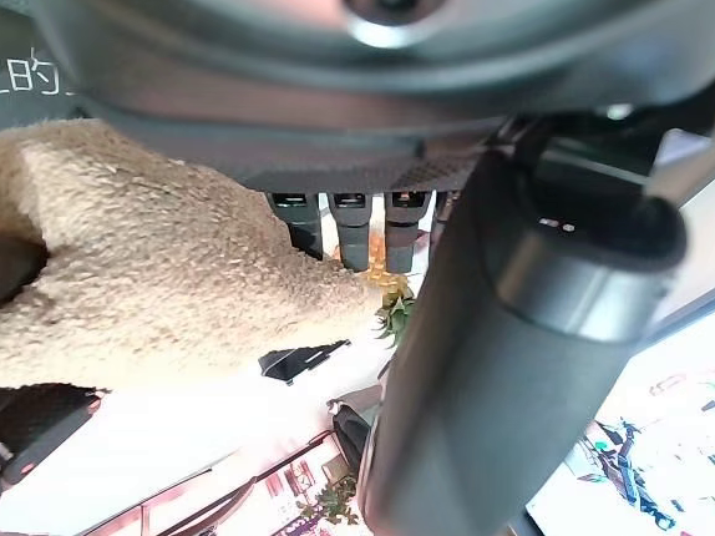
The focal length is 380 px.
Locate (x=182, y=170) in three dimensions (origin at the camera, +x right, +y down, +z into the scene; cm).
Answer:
(-5.0, -2.8, 11.3)

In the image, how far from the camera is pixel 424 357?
0.065 metres

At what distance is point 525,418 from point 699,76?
0.052m

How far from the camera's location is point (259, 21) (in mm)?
47

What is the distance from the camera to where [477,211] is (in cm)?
5.6

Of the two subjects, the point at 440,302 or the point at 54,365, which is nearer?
the point at 440,302

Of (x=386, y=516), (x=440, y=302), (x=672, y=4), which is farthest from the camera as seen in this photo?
(x=386, y=516)

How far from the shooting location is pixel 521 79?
5.0 cm

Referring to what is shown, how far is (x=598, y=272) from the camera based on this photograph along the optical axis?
0.048 m

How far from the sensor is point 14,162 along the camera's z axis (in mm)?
113

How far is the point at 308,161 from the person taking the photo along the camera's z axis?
69 millimetres

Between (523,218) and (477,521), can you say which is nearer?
(523,218)

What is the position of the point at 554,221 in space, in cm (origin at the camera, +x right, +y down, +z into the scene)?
(2.6, -0.6, 5.0)

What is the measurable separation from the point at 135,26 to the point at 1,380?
0.386 feet

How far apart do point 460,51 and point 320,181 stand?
0.049 metres

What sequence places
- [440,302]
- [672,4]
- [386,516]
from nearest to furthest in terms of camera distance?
[672,4]
[440,302]
[386,516]

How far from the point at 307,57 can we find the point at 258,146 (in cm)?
1.8

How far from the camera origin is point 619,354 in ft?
0.171

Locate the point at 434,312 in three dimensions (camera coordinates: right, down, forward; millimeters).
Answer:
(13, 8, 63)

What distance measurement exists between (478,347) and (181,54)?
5.7 cm

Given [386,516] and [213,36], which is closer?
[213,36]

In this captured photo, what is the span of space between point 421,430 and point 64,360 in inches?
4.03

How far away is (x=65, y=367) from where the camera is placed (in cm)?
10.9
